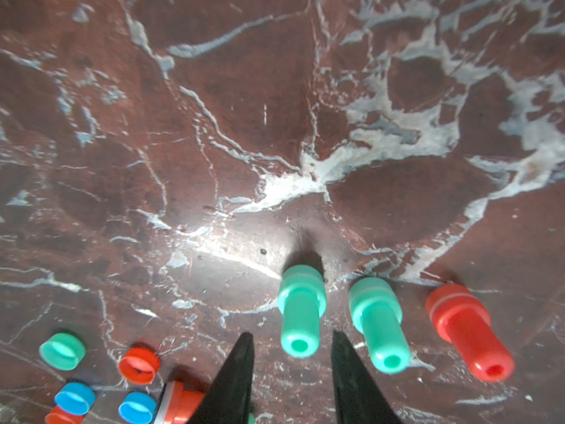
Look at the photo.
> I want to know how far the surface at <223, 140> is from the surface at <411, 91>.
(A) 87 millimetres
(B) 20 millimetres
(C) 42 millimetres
(A)
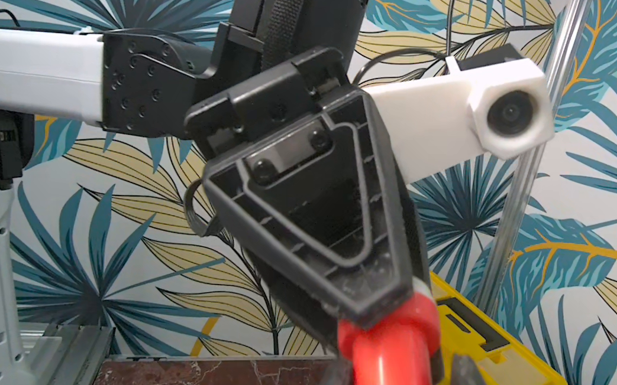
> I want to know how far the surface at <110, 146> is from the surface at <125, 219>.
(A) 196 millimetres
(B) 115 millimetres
(B)
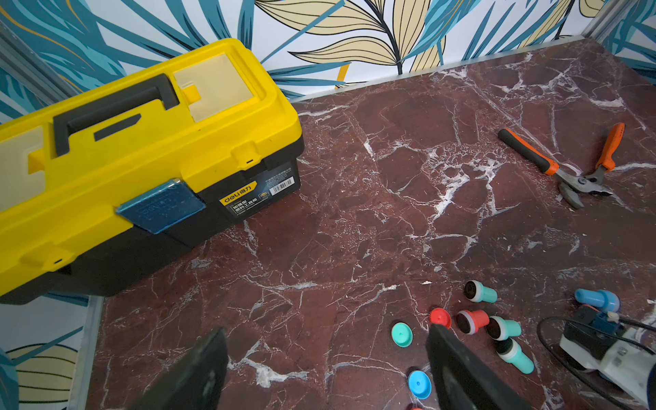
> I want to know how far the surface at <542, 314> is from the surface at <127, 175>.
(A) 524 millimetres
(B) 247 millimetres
(A)
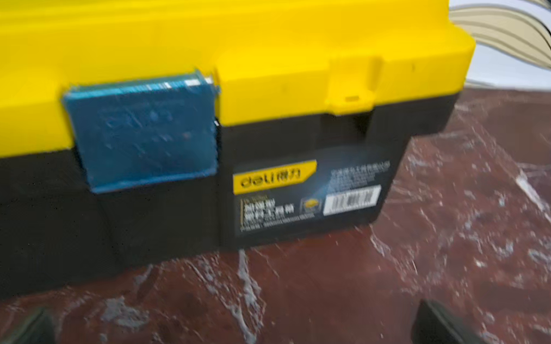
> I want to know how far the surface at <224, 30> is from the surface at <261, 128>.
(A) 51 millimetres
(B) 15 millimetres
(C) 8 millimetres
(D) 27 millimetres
(A)
